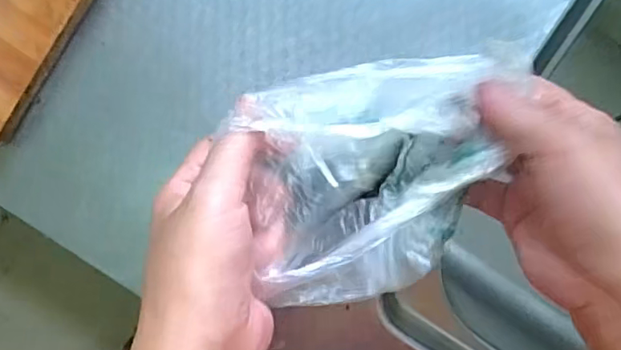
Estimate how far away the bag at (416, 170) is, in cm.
28.5
